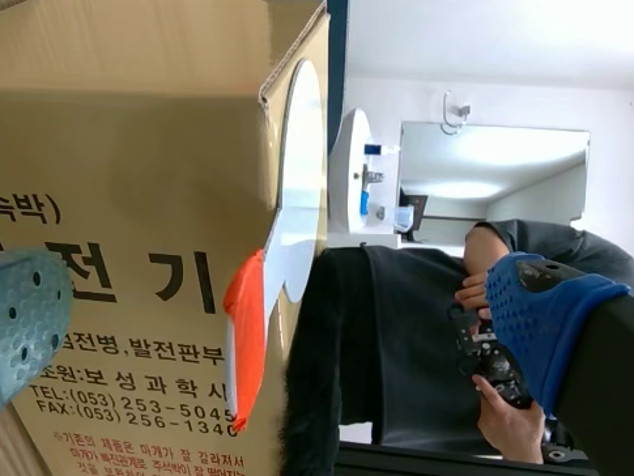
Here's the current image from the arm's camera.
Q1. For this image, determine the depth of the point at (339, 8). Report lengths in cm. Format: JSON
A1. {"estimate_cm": 56.0}

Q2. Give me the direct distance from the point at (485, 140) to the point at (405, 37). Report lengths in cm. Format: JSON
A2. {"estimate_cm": 73.3}

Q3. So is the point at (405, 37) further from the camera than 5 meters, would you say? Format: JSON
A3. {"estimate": false}

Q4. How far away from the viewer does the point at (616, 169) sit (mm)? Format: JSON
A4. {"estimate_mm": 2464}

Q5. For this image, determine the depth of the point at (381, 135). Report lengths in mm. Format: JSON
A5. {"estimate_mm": 2661}

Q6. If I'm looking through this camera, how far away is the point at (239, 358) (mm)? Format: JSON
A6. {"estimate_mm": 87}

